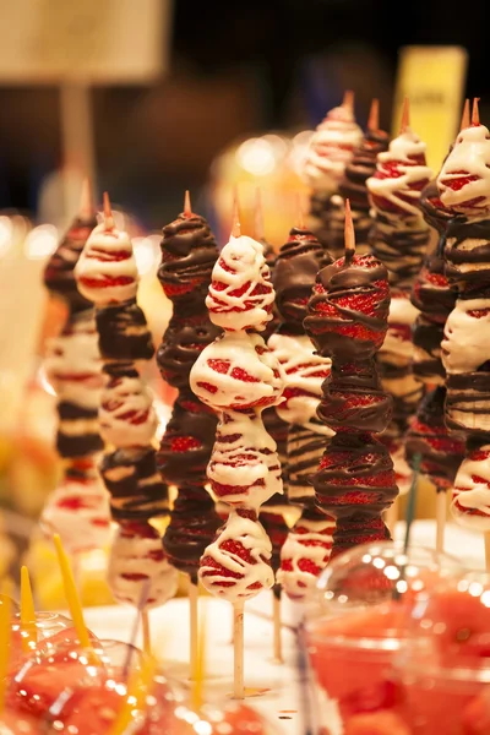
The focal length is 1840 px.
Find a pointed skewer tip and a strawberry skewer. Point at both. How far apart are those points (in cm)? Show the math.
Pointed skewer tip: pixel (349, 233), depth ≈ 81.6 cm
Strawberry skewer: pixel (239, 428), depth ≈ 85.2 cm
Difference across the image ≈ 10.1 cm
Depth difference = 85.2 - 81.6 = 3.6 cm
Total distance = sqrt(difference across the image^2 + depth difference^2) = sqrt(10.1^2 + 3.6^2) = 10.7 cm
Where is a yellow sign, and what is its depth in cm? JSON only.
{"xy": [431, 96], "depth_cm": 120.3}
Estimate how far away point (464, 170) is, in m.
0.825
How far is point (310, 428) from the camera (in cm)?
90.8
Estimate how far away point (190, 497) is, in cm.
91.2
